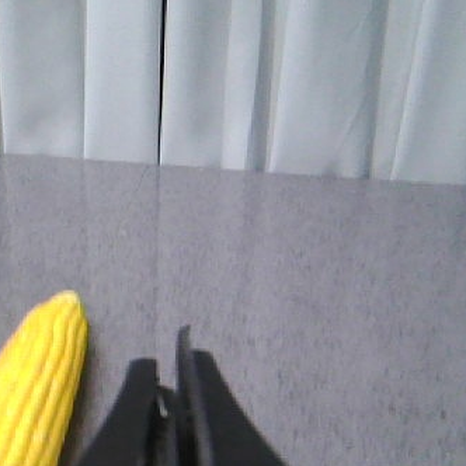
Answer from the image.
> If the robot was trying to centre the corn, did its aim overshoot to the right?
yes
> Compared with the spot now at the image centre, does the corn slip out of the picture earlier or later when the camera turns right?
earlier
